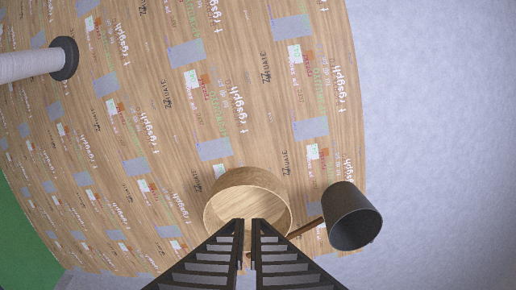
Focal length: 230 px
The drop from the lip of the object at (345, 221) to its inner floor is 94 mm.
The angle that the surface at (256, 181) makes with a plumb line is 0°.
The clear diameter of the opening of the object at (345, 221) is 94 mm.
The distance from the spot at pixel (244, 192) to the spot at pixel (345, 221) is 208 mm.
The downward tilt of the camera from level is 68°.
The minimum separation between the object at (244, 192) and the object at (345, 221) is 59 mm.
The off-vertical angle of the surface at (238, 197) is 90°.
